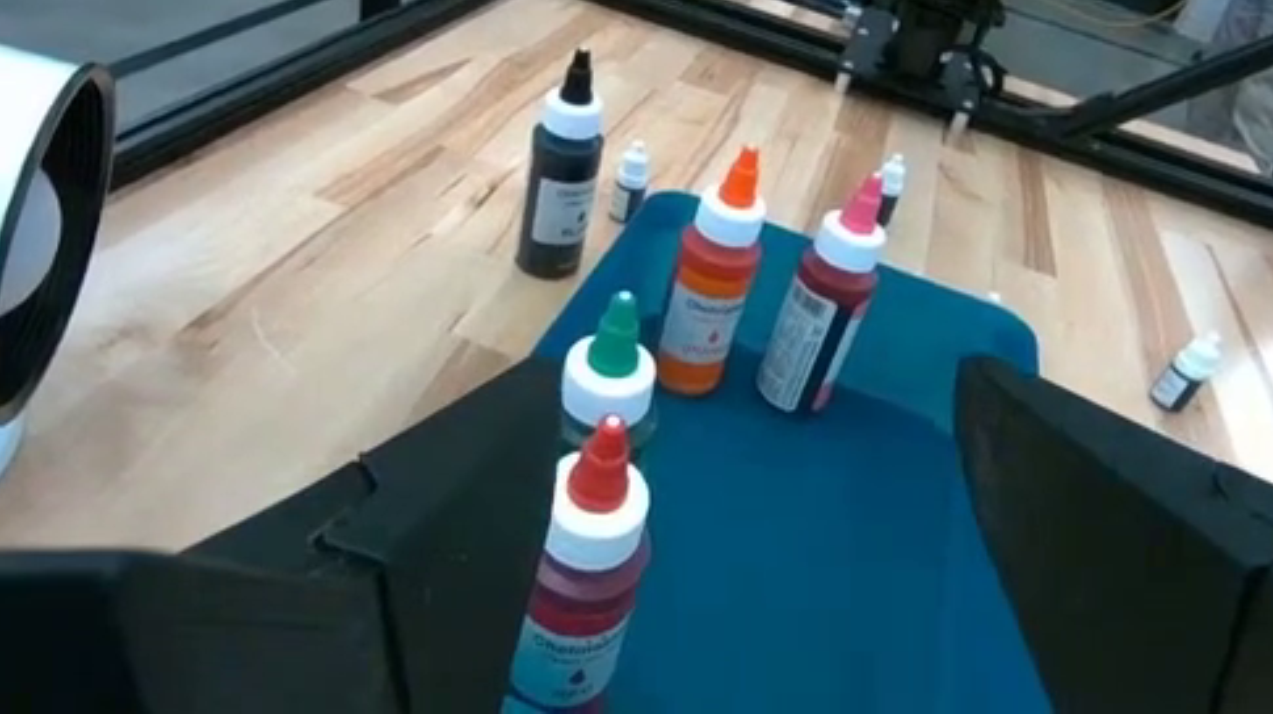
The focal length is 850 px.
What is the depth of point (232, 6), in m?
2.596
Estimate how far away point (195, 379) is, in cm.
33.8
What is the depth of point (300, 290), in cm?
39.3
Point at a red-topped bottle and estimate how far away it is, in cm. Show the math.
Location: (825, 305)
Edge pixels: (793, 279), (863, 308)
Size in the image = sqrt((863 - 793)^2 + (308 - 279)^2) = 76 px
Actual size ≈ 3.2 cm
Distance = focal length * actual size / size in the image = 850 * 3.2 / 76 = 35.8 cm
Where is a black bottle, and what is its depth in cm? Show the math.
Location: (568, 132)
Edge pixels: (532, 159), (597, 168)
Size in the image = sqrt((597 - 532)^2 + (168 - 159)^2) = 66 px
Actual size ≈ 3.1 cm
Distance = focal length * actual size / size in the image = 850 * 3.1 / 66 = 39.9 cm
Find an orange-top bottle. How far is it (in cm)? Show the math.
Location: (720, 253)
Edge pixels: (679, 262), (751, 278)
Size in the image = sqrt((751 - 679)^2 + (278 - 262)^2) = 74 px
Actual size ≈ 3.1 cm
Distance = focal length * actual size / size in the image = 850 * 3.1 / 74 = 35.6 cm
